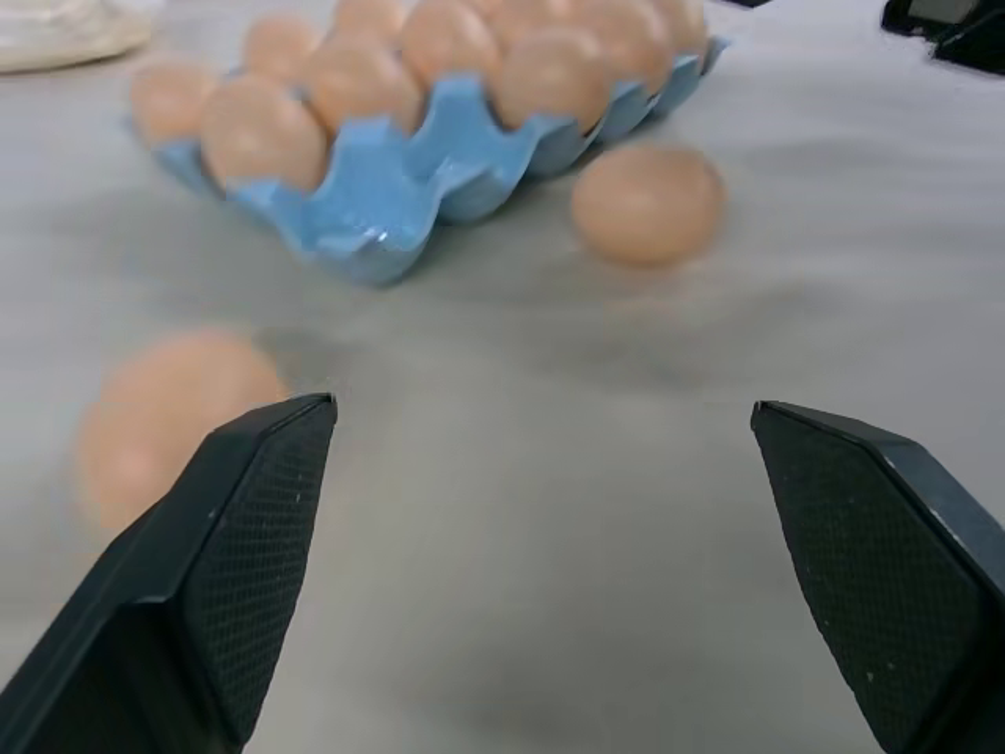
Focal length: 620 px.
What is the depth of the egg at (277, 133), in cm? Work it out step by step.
Real span ≈ 3.9 cm
Edges: (201, 128), (325, 137)
Span in pixels = √((325 - 201)² + (137 - 128)²) = 124 px
Distance = focal length × real span / span in pixels = 620 × 3.9 / 124 = 19.5 cm
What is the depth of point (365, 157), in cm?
20.5
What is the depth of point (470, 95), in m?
0.227
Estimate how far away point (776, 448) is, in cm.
9.7
